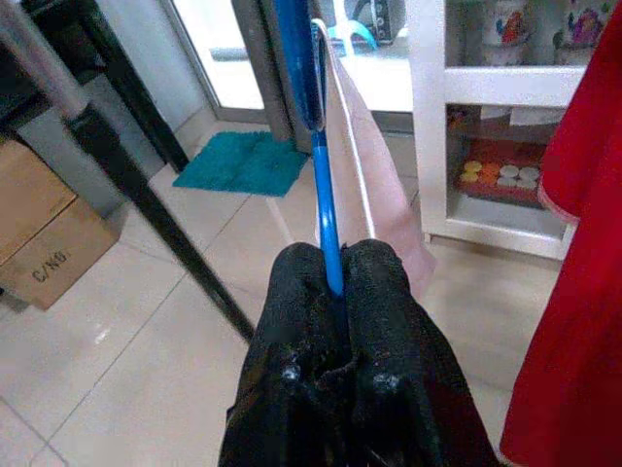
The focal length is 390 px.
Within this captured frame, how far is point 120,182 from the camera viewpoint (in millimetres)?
314

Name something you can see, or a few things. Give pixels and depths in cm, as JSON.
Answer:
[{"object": "cardboard box", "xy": [49, 243], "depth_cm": 123.0}]

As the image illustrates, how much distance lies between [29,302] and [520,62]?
145.8cm

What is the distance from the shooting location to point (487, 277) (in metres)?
0.94

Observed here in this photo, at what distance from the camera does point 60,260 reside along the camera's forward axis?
50.04 inches

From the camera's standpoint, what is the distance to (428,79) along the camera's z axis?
2.295 ft

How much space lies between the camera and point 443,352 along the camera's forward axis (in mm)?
67

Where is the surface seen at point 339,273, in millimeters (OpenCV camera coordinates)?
(6, 9, 81)

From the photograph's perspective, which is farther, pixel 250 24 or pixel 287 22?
pixel 250 24

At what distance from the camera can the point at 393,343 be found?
0.06m

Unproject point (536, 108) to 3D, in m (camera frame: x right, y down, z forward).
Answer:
(0.382, -0.203, 0.663)

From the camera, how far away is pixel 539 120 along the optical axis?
687 mm

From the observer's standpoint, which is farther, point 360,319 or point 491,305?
point 491,305

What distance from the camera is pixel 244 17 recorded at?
1.02 metres

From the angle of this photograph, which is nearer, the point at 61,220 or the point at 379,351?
the point at 379,351

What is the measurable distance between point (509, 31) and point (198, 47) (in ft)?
3.98

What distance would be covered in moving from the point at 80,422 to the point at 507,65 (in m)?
1.20
